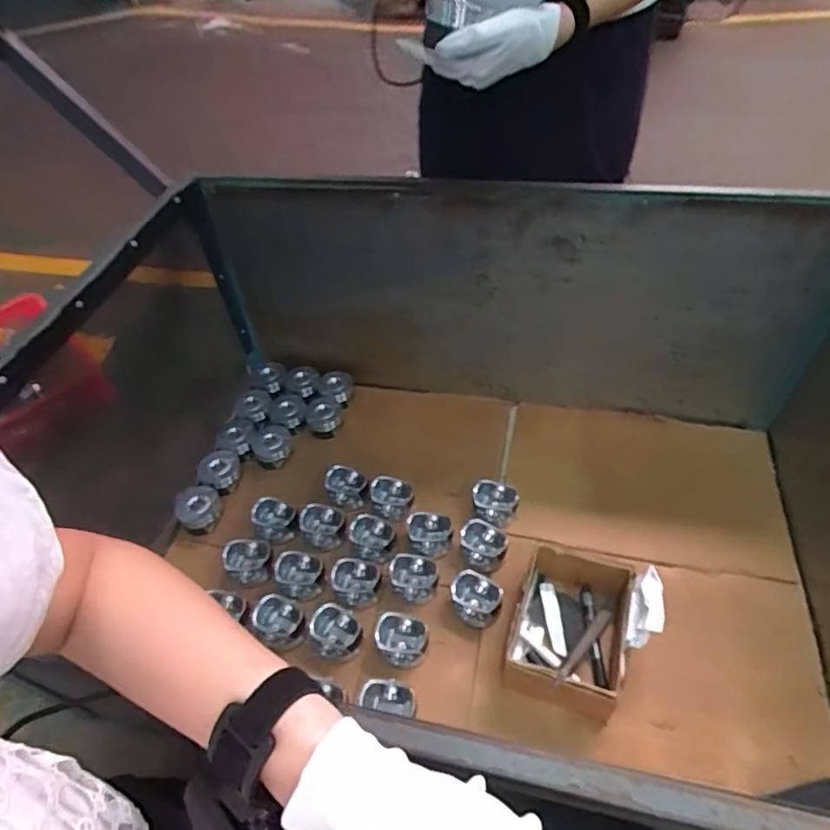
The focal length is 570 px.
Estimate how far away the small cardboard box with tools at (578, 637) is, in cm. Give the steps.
Edges: (591, 559), (553, 702)
True size ~ 22.1 cm
Size in the image = sqrt((591 - 553)**2 + (702 - 559)**2) = 148 px
Depth = focal length * true size / size in the image = 570 * 22.1 / 148 = 85.1 cm
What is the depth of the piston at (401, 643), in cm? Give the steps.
Edges: (401, 613), (401, 667)
True size ~ 8.4 cm
Size in the image = 667 - 613 = 54 px
Depth = focal length * true size / size in the image = 570 * 8.4 / 54 = 88.7 cm
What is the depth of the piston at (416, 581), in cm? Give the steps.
Edges: (388, 575), (439, 575)
True size ~ 8.5 cm
Size in the image = 439 - 388 = 51 px
Depth = focal length * true size / size in the image = 570 * 8.5 / 51 = 95.0 cm
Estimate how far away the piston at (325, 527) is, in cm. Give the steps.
Edges: (322, 503), (322, 551)
True size ~ 8.4 cm
Size in the image = 551 - 503 = 48 px
Depth = focal length * true size / size in the image = 570 * 8.4 / 48 = 99.8 cm
